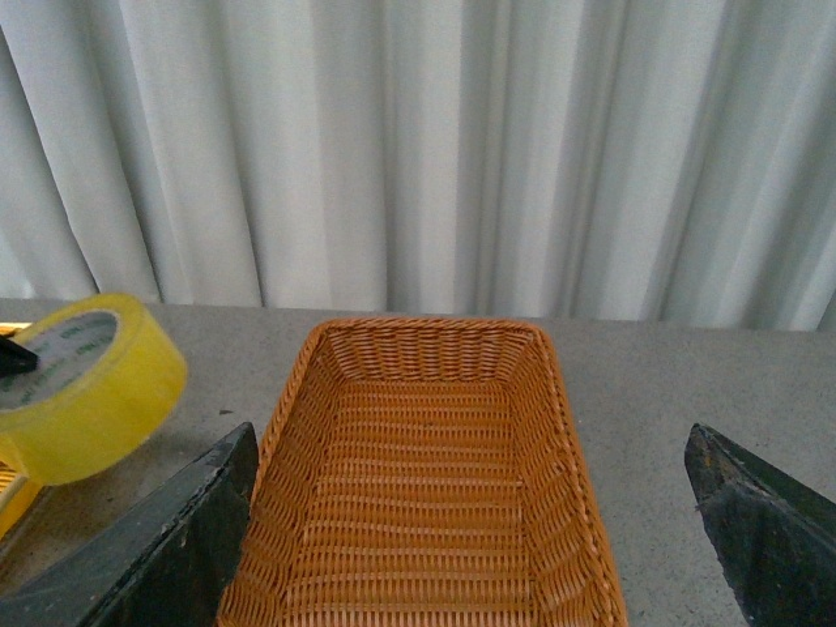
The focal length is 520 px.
In an unaltered print of this photo, which half, left or right, should you tell a friend to check for the tape?

left

Nudging the tape sideways with fingers on its right side in the camera's view: away from the gripper or toward the gripper?

away from the gripper

